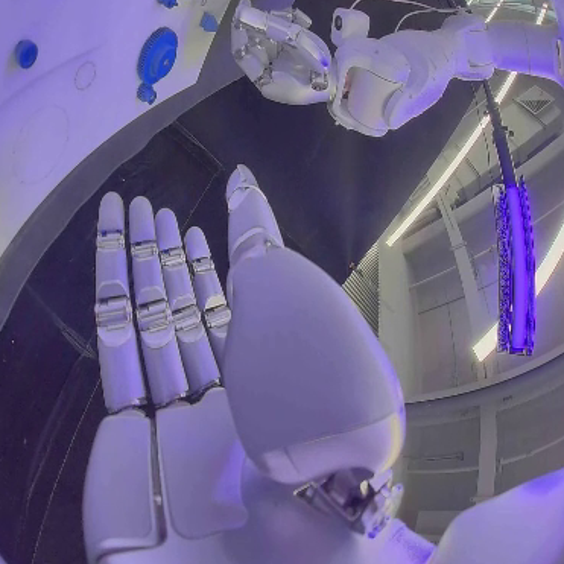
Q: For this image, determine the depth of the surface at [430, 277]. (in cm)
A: 250.7
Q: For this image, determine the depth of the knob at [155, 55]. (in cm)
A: 13.9
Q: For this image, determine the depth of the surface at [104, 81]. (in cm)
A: 11.0
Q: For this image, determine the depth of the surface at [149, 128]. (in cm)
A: 25.3
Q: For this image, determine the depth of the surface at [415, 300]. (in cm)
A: 271.6
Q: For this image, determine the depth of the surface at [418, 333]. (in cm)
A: 252.6
